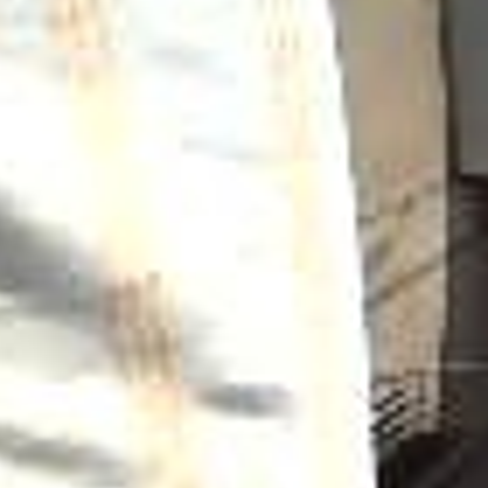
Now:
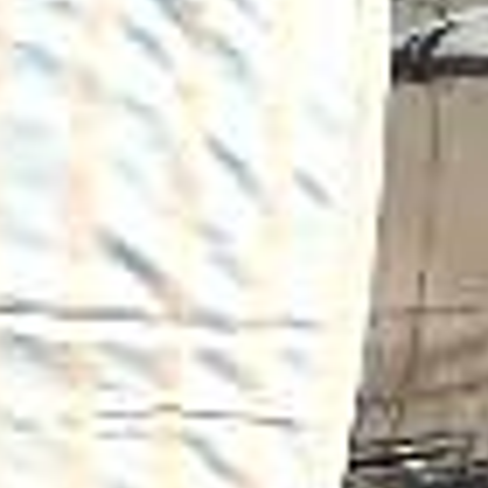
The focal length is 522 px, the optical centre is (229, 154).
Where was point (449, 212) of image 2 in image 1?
hidden
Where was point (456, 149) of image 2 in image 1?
hidden
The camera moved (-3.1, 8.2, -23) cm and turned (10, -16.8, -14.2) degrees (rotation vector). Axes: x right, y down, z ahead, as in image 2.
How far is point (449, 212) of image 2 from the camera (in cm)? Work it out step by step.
In image 1: hidden, so can't triangulate
Estimated depth ≈ 136.3 cm
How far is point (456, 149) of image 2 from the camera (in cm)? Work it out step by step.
In image 1: hidden, so can't triangulate
Estimated depth ≈ 137.1 cm
